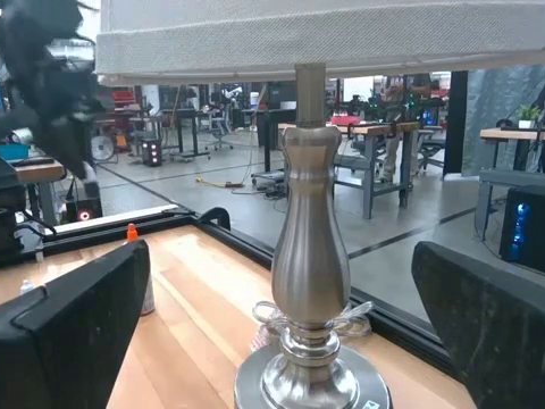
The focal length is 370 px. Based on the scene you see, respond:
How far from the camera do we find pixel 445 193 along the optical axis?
4234 millimetres

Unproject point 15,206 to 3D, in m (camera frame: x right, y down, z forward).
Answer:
(-0.457, 0.003, 0.613)

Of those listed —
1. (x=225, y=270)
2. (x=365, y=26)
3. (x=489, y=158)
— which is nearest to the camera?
(x=365, y=26)

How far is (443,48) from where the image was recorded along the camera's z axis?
116 mm

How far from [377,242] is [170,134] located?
3400 mm

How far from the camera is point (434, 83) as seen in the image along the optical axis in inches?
174.69

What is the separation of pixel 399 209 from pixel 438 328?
3.808 meters

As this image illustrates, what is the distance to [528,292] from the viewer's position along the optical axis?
3.03 inches

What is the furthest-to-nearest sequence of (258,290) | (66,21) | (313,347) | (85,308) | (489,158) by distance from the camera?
1. (489,158)
2. (258,290)
3. (66,21)
4. (313,347)
5. (85,308)

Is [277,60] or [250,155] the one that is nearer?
[277,60]

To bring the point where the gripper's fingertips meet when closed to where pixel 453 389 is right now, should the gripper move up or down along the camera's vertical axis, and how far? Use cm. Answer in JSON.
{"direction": "down", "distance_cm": 15.3}

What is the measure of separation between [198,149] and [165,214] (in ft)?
14.963

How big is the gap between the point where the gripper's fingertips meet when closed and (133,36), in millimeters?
98

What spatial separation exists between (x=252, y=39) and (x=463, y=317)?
98 mm

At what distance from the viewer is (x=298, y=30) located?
0.377ft

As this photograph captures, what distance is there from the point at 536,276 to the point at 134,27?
9.852 feet

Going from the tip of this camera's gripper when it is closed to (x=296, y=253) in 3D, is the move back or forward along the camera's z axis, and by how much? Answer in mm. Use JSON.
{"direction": "forward", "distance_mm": 156}

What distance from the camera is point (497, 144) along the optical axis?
3.140m

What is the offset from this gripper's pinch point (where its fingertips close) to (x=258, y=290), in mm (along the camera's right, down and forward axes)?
(-23, 107, 430)

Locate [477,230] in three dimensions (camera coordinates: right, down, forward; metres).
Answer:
(1.665, 0.209, 3.150)

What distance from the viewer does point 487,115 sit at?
12.430ft

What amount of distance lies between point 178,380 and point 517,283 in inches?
13.98

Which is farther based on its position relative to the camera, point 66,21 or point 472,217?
point 472,217

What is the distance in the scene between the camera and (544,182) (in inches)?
101.36

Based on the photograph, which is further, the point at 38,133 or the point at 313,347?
the point at 38,133

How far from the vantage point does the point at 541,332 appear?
0.068 meters

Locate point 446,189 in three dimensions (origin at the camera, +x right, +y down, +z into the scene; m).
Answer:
(1.980, -0.175, 4.386)
